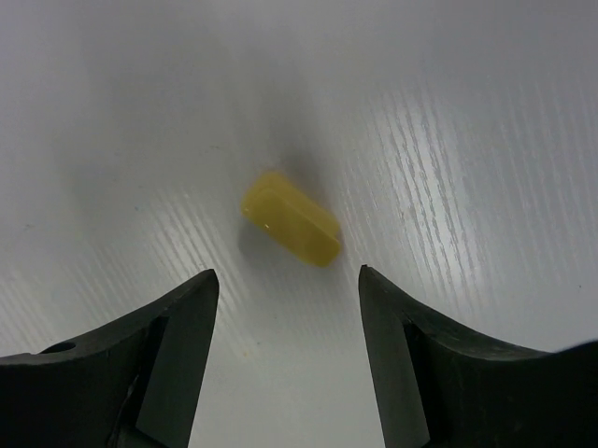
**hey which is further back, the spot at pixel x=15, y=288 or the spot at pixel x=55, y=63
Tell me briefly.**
Looks like the spot at pixel x=15, y=288.

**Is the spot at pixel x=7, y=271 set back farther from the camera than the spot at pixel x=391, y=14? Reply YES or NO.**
YES

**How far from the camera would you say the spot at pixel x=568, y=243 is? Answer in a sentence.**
It's 0.165 meters away.

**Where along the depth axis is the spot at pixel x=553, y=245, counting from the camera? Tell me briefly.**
Roughly 0.165 meters from the viewpoint.

